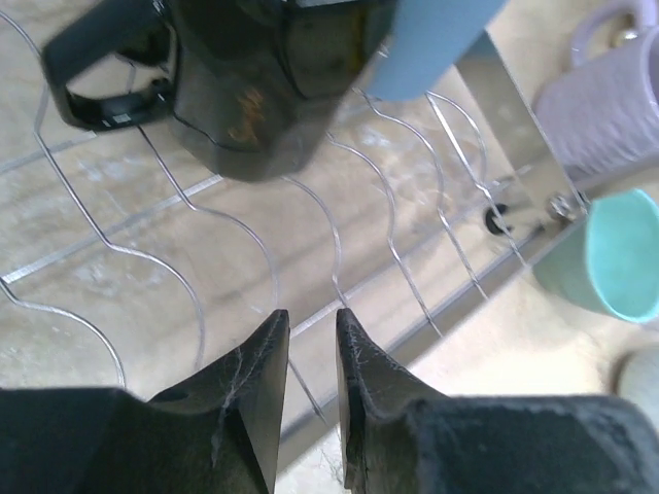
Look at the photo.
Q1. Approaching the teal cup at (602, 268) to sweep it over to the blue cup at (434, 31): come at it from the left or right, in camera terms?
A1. right

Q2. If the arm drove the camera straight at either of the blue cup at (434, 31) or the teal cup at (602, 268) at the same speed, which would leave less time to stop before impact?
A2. the blue cup

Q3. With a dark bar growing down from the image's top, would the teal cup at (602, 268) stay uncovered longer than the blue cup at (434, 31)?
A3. yes

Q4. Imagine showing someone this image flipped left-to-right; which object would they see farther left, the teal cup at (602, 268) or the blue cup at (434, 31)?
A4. the teal cup

